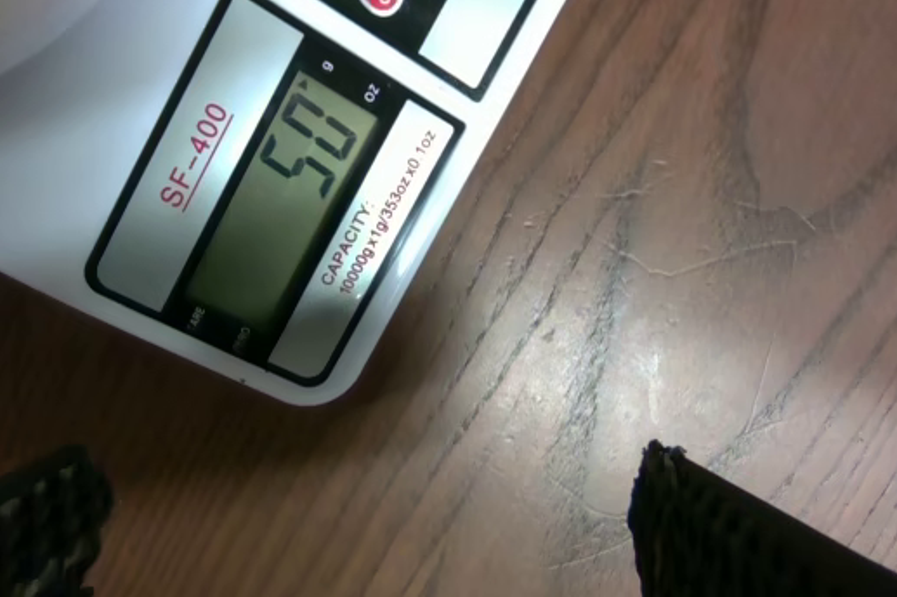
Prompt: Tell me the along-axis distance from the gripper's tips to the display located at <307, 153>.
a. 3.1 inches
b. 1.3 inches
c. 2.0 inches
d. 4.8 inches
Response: c

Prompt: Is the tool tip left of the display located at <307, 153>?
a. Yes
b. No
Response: b

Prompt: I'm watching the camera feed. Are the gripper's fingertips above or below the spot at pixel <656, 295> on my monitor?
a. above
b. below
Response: b

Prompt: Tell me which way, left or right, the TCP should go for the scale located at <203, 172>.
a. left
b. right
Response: a

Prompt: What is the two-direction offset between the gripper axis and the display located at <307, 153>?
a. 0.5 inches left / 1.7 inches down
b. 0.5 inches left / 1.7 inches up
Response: b

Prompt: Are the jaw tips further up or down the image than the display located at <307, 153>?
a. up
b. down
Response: b

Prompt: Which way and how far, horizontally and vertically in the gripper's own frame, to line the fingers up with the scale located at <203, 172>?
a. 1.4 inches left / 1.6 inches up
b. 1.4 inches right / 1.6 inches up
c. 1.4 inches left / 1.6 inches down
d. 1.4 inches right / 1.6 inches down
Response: a

